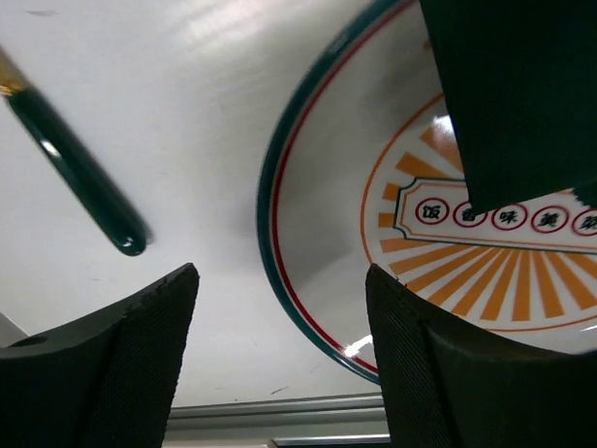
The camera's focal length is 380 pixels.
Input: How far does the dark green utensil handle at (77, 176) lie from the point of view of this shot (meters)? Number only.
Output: 0.163
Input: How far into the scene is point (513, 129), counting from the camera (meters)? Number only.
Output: 0.122
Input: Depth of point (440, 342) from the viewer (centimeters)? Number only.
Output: 7.5
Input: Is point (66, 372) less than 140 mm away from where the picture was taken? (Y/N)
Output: Y
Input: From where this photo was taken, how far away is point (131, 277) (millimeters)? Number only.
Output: 207
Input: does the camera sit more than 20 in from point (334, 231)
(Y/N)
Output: N
